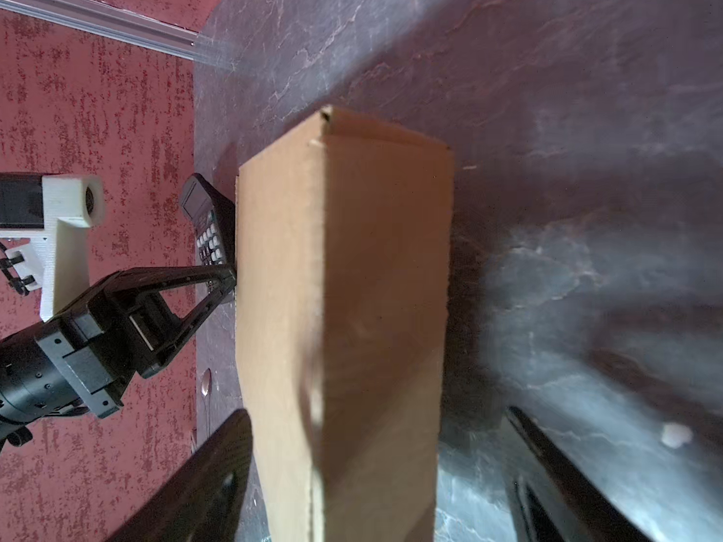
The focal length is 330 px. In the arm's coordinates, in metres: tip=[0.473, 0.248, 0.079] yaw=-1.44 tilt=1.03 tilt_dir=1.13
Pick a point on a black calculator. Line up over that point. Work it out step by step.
Black calculator: at (208, 207)
Spot straight below the gripper: (490, 378)
Gap right in the image ≈ -0.346 m
Gap up in the image ≈ 0.092 m
Image right, in the arm's axes = (cos(yaw), sin(yaw)) = (cos(-1.44), sin(-1.44)) = (0.130, -0.991)
Image up, in the arm's axes = (-sin(yaw), cos(yaw)) = (0.991, 0.130)
Move = gap right × image right + gap up × image up = -0.346 × (0.130, -0.991) + 0.092 × (0.991, 0.130) = (0.046, 0.355) m
Target = tip + move = (0.473, 0.248) + (0.046, 0.355) = (0.519, 0.603) m
Length of the move = √(0.046² + 0.355²) = 0.358 m
Lined up before the move (within 0.02 m)? 0.358 ≥ 0.02, so no
